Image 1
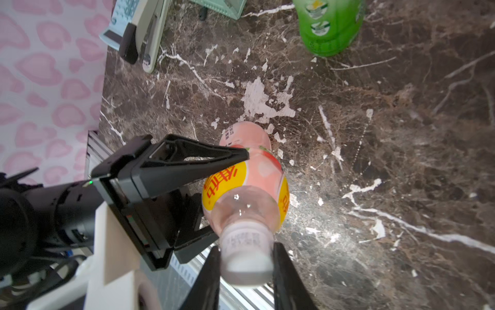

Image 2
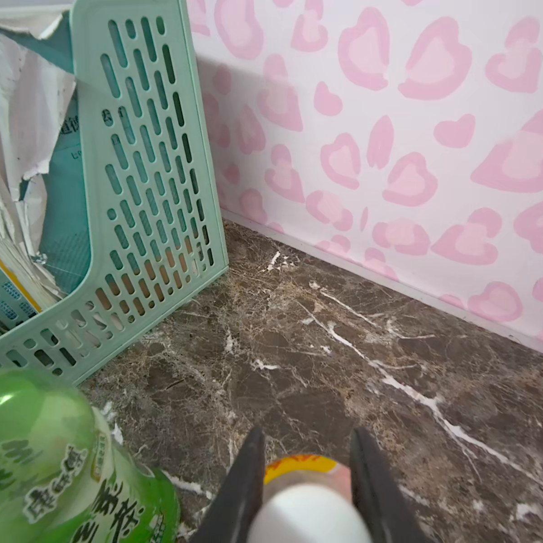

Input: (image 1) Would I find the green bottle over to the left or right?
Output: right
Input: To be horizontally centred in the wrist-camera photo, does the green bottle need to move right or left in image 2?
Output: right
